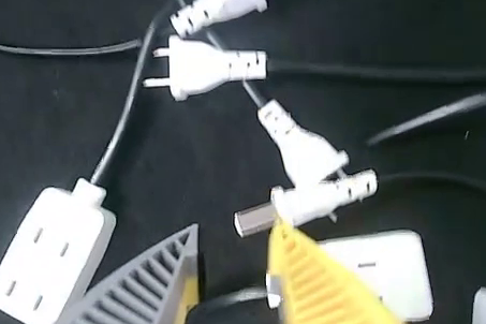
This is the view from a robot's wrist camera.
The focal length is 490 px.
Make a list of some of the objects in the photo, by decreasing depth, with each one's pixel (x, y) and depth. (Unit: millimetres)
white electrical plug: [194, 68]; 192 mm
black cable: [252, 293]; 192 mm
white electrical plug: [308, 159]; 182 mm
white electrical plug: [296, 207]; 173 mm
white power strip: [393, 264]; 169 mm

